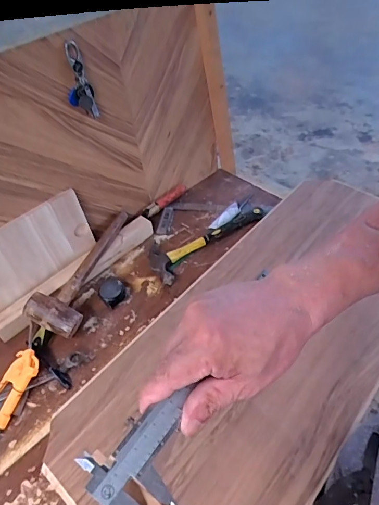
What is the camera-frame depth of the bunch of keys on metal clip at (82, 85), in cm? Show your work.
Edge pixels: (73, 40), (94, 118)
Physical size across the line of sight ≈ 14.7 cm
Size in pixels = √((94 − 73)² + (118 − 40)²) = 81 px
Focal length ≈ 380 px
Distance from the camera = focal length × physical size / size in pixels = 380 × 14.7 / 81 = 69.0 cm
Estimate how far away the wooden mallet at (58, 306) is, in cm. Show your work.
Edge pixels: (123, 211), (65, 338)
Physical size across the line of sight ≈ 31.0 cm
Size in pixels = √((123 − 65)² + (338 − 211)²) = 140 px
Distance from the camera = focal length × physical size / size in pixels = 380 × 31.0 / 140 = 84.1 cm
